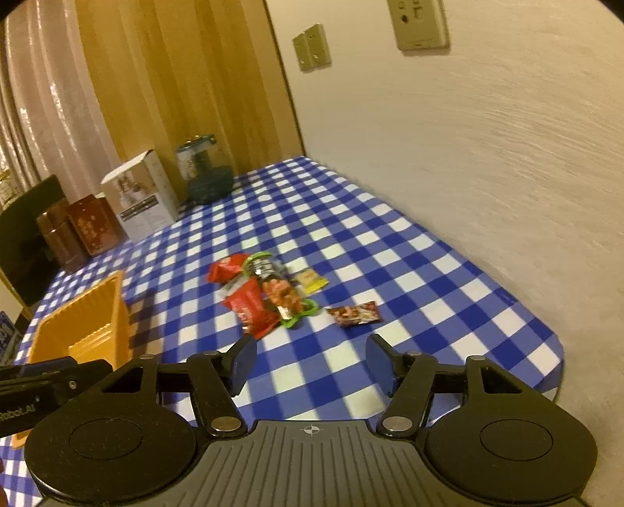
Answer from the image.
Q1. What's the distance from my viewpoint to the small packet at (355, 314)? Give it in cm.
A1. Roughly 29.2 centimeters.

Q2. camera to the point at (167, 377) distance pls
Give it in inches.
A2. About 3.2 inches from the camera.

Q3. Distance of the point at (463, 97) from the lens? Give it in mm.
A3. Maybe 223 millimeters.

